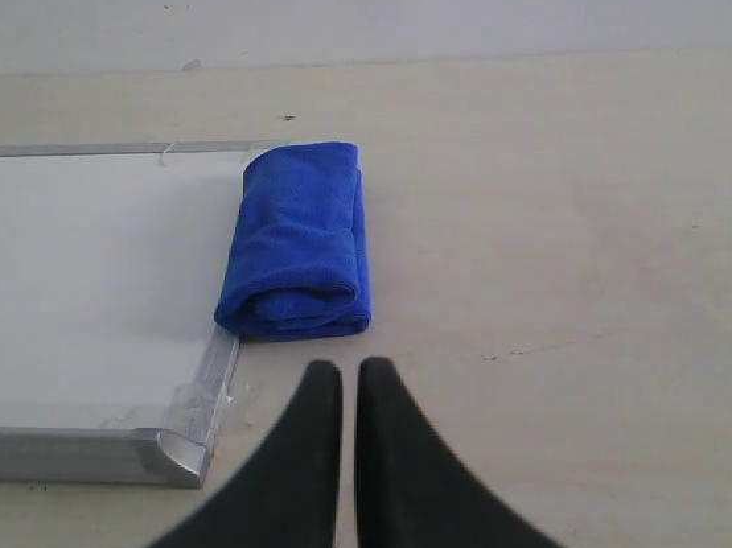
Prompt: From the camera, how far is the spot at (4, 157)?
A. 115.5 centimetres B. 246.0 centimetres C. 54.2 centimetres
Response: C

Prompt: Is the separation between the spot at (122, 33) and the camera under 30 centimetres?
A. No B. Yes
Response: A

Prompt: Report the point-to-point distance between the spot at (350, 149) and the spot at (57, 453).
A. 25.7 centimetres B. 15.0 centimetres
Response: A

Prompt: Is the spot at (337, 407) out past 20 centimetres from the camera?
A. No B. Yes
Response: A

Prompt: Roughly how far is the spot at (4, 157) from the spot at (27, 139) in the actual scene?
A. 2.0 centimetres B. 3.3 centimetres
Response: B

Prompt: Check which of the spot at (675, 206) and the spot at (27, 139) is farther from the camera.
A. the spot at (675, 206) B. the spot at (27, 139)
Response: B

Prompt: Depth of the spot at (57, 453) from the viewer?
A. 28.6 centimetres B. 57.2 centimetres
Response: A

